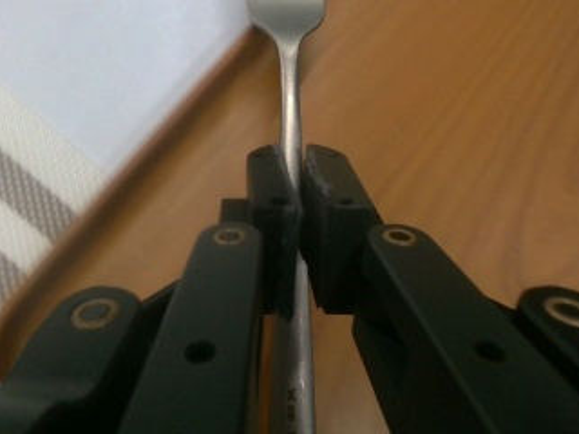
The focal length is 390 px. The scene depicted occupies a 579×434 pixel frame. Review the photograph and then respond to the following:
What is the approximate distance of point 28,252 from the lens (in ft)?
0.37

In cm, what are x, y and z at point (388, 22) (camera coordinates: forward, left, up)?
(14.1, -3.5, 6.9)

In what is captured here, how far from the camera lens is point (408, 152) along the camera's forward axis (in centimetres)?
13.7

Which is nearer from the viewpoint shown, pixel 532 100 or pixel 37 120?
pixel 37 120

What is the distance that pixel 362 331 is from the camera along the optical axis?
8.5 cm

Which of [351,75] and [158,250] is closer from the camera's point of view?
[158,250]

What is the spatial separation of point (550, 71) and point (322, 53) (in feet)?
0.29

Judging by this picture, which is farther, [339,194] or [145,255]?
[145,255]

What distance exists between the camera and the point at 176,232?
0.12 m

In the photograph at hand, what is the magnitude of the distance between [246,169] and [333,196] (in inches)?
1.03

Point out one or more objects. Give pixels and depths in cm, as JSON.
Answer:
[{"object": "metal fork", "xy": [292, 109], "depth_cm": 11.3}]

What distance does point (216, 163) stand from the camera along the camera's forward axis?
0.12 meters

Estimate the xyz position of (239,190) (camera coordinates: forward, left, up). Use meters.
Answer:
(0.123, 0.016, 0.008)

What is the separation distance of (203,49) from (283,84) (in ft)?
0.11

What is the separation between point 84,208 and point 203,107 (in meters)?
0.05

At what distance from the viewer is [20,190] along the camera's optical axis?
11.5 cm

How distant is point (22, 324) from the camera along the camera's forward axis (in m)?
0.11

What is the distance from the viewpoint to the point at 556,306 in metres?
0.07
